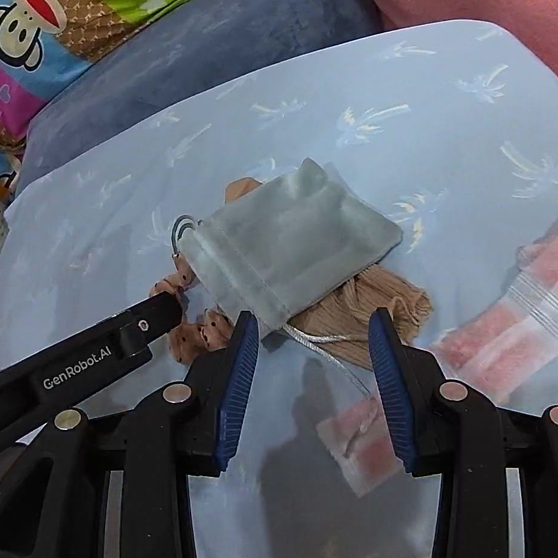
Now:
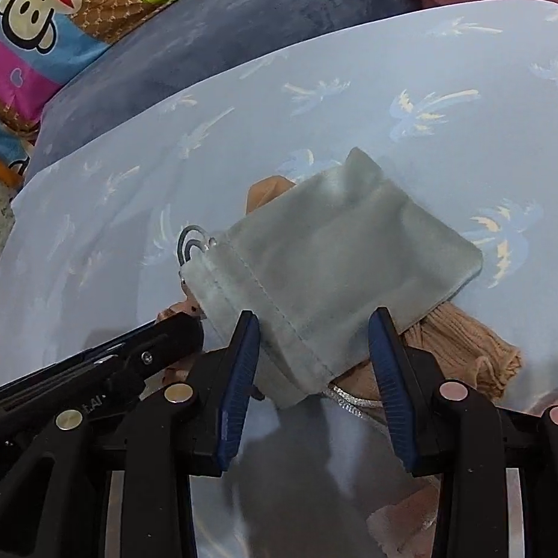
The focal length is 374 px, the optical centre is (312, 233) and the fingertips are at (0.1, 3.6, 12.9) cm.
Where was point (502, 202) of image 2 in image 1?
[419, 190]
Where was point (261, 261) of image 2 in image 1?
[237, 233]
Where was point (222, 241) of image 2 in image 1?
[207, 221]
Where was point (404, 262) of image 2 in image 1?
[343, 236]
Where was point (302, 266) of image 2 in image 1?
[268, 238]
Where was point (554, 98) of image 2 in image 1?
[473, 107]
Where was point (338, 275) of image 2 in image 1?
[294, 244]
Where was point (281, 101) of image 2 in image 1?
[250, 118]
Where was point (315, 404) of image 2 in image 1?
[276, 338]
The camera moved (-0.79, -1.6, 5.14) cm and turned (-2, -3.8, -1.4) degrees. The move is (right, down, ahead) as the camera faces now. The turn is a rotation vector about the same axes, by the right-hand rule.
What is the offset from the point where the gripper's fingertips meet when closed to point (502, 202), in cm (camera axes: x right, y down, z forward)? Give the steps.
Same point in image 1: (419, 190)
Lens distortion: too large to triangulate
Estimated depth ≈ 14.5 cm
Right of the camera ≈ 8.1 cm
Down from the camera ≈ -1.3 cm
From the fingertips = (right, down, depth) − fingertips = (8.1, -1.3, 14.5) − (0.1, 3.6, 12.9) = (8.0, -4.9, 1.6) cm
Would the fingertips close on that exact spot? no
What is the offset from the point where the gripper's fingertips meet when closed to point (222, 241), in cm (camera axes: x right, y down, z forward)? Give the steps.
Same point in image 1: (207, 221)
Lens distortion: small
Without the rotation = (207, 221) rotated by (2, 3.8, 1.4) degrees = (234, 206)
Shift in y = 206 − 241 = -35 px
Pixels from centre = 206 − 233 = -27 px
Depth = (focal length × move down − pixels from centre × move ahead) ÷ shift = (374 × (-1.6) − (-27) × 5.14) ÷ (-35) = (-598.4 − (-138.78)) ÷ (-35) = -459.62 ÷ (-35) = 13.1 cm
Right of the camera = (x − centre x) × depth ÷ focal length = (222 − 312) × 13.1 ÷ 374 = -3.2 cm
Down from the camera = (y − centre y) × depth ÷ focal length = (241 − 233) × 13.1 ÷ 374 = 0.3 cm
From the fingertips = (right, down, depth) − fingertips = (-3.2, 0.3, 13.1) − (0.1, 3.6, 12.9) = (-3.3, -3.3, 0.2) cm
Would the fingertips close on that exact spot? no
